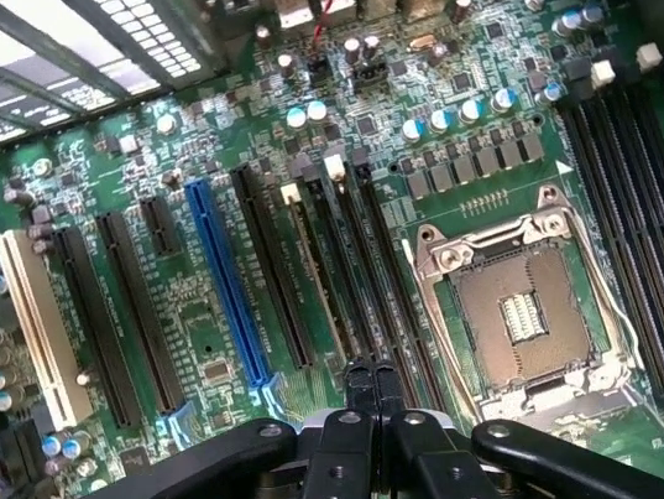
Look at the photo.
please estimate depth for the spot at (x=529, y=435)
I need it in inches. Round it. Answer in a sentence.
From where the picture was taken, the spot at (x=529, y=435) is about 4 inches away.
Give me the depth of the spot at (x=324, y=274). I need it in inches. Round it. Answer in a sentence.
The z-distance from the camera to the spot at (x=324, y=274) is 8 inches.
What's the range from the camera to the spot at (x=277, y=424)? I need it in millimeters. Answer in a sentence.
Seen from the camera, the spot at (x=277, y=424) lies at a depth of 106 millimeters.
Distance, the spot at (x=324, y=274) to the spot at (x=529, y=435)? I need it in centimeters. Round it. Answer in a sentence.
The spot at (x=324, y=274) and the spot at (x=529, y=435) are 12 centimeters apart.
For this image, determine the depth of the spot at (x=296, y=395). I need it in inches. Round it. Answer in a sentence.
The distance from the camera to the spot at (x=296, y=395) is 8 inches.
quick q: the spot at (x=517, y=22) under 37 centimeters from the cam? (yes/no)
Yes.
